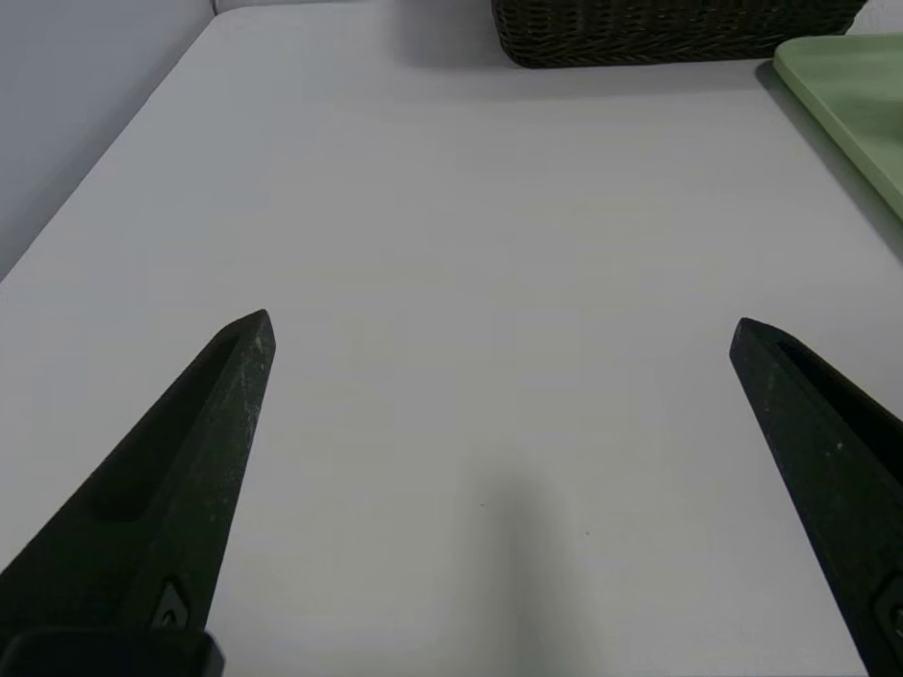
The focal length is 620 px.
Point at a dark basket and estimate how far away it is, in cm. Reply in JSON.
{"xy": [556, 32], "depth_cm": 41.3}
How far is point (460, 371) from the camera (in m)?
0.24
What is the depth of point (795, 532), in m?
0.19
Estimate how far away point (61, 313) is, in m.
0.28
